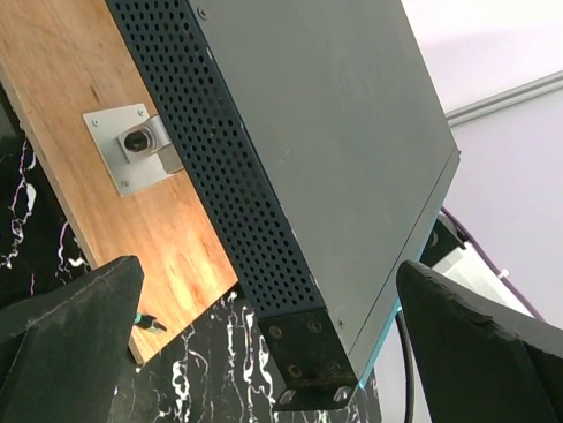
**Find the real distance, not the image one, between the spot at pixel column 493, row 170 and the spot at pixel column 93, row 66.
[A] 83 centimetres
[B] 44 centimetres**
[A] 83 centimetres

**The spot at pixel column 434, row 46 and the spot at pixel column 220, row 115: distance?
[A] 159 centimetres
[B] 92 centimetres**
[B] 92 centimetres

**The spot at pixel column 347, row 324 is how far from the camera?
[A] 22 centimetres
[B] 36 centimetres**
[A] 22 centimetres

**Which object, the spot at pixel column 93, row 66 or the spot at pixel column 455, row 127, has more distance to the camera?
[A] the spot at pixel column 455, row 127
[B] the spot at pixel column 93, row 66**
[A] the spot at pixel column 455, row 127

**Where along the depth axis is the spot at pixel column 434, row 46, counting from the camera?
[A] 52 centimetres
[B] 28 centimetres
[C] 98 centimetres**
[C] 98 centimetres

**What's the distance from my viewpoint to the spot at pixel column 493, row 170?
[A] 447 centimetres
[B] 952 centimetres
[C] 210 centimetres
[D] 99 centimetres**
[D] 99 centimetres

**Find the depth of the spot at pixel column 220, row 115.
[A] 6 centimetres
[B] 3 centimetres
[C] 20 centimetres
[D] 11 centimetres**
[C] 20 centimetres

